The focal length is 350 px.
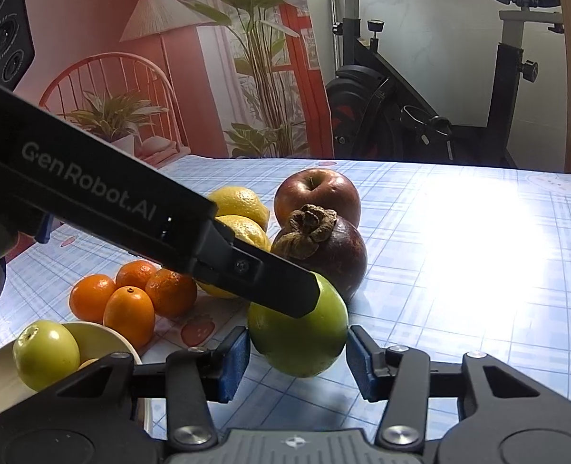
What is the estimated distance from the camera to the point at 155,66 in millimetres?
867

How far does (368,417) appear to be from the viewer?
14.4 cm

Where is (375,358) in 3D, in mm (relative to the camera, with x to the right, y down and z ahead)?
(27, 38, 99)

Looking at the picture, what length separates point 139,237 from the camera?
0.250ft

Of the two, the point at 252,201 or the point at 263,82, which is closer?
the point at 252,201

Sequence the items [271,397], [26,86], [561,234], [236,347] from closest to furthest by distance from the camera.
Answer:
[236,347] < [271,397] < [561,234] < [26,86]

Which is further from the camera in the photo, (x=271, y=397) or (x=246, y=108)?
(x=246, y=108)

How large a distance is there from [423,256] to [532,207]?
0.129 metres

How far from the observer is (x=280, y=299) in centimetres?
12.1

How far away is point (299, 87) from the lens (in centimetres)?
109.9

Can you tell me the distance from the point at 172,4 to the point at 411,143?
848 millimetres

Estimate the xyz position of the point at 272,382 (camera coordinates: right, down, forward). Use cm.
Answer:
(-0.7, 7.9, 17.5)

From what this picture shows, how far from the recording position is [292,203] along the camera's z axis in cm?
25.4

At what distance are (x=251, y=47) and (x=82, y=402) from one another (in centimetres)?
110.2

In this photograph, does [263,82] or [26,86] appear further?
[263,82]

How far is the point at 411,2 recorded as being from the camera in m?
1.069

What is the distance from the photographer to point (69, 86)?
761mm

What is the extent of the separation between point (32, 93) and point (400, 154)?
1.130 metres

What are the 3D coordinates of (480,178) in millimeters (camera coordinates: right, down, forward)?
(208, -59, 337)

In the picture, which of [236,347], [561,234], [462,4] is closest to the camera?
[236,347]

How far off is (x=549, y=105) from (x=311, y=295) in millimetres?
1174

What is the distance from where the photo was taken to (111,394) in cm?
6.5

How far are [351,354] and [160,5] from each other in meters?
1.034
